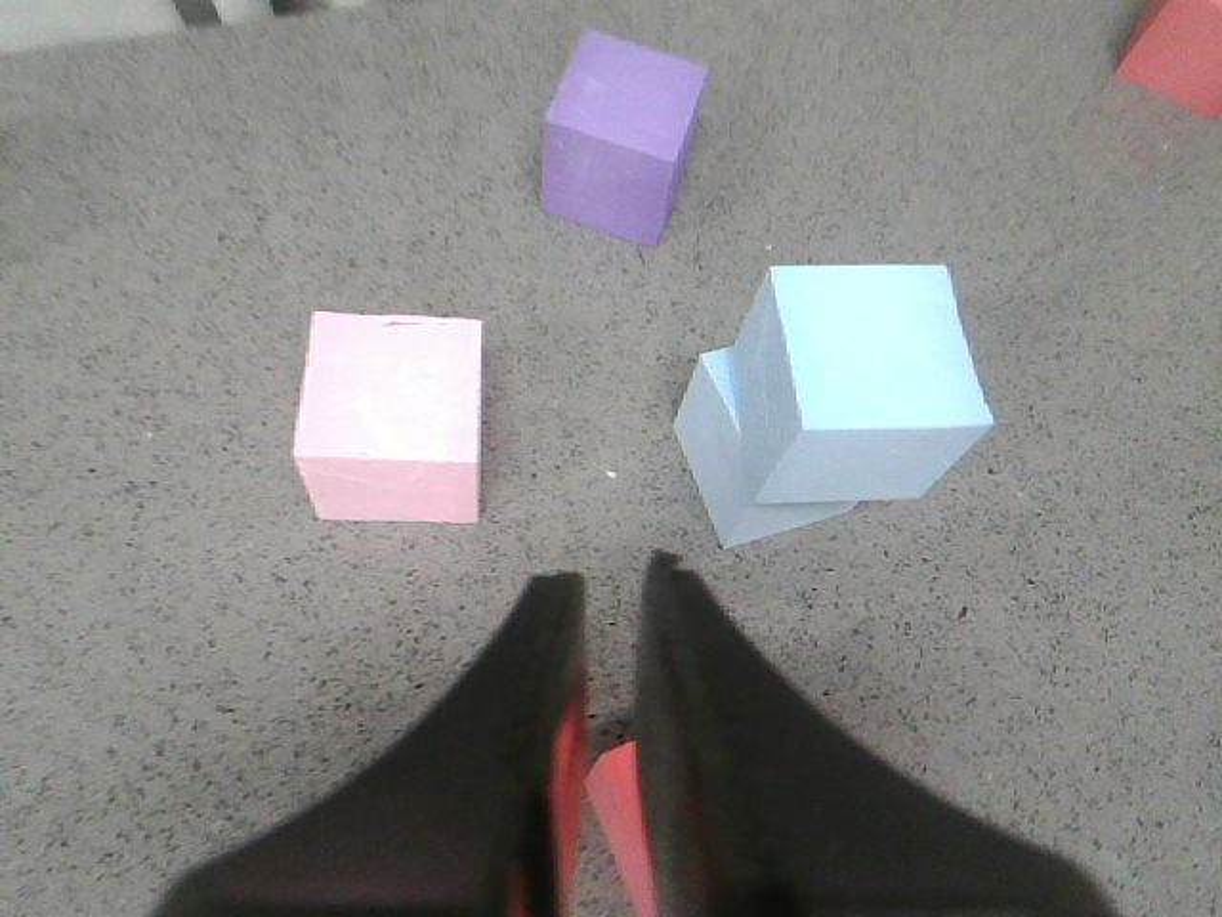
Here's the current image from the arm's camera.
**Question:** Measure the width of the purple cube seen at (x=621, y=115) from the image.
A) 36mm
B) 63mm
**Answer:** B

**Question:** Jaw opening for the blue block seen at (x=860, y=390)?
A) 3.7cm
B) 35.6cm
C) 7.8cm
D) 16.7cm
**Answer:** C

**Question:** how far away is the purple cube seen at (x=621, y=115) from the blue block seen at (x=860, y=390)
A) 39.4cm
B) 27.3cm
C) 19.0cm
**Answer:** C

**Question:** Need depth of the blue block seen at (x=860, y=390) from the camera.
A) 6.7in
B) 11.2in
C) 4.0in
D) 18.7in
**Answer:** B

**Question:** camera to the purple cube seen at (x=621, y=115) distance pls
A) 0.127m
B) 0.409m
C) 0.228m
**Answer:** B

